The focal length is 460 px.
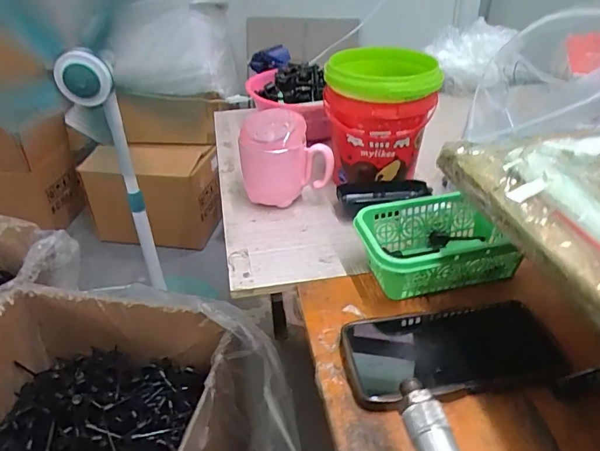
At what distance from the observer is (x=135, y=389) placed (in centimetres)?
81.3

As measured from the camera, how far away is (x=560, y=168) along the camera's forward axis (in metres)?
0.314

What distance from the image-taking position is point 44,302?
0.832 m

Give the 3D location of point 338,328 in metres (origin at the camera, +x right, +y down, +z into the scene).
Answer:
(0.033, 0.089, 0.398)

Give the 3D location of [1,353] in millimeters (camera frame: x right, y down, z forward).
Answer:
(-545, 233, 836)

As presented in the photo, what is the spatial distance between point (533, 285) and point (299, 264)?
0.749 ft

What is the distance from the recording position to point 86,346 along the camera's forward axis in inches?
35.54

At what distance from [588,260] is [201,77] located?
1.453 metres

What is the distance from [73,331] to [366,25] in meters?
1.129

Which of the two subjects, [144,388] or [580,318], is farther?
[144,388]

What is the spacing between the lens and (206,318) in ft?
2.541

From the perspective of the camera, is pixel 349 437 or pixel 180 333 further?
pixel 180 333

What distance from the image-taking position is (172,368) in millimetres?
864

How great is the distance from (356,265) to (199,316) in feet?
1.302

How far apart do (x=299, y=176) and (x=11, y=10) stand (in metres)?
0.633

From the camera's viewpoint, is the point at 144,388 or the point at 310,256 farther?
the point at 144,388

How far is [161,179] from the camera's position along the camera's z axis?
1496mm

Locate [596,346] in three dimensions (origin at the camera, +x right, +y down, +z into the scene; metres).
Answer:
(0.258, 0.105, 0.399)

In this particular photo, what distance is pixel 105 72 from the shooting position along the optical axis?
0.897 metres

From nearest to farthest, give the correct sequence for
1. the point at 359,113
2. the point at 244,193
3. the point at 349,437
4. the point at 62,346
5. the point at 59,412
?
the point at 349,437, the point at 359,113, the point at 244,193, the point at 59,412, the point at 62,346

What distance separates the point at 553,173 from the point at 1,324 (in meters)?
0.911

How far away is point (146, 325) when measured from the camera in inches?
32.34

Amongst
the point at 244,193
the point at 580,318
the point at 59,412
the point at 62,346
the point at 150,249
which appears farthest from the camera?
the point at 150,249
